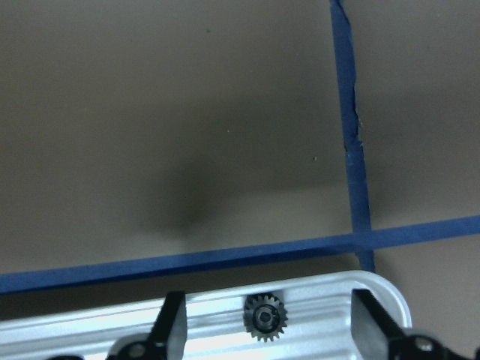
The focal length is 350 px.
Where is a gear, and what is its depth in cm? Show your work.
Location: (265, 313)
Edge pixels: (265, 294), (265, 341)
Span in pixels = 341 - 294 = 47 px
Physical span ≈ 2.1 cm
Depth = focal length * physical span / span in pixels = 350 * 2.1 / 47 = 15.6 cm
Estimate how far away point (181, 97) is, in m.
0.18
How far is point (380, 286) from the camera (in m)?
0.17
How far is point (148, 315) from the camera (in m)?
0.17
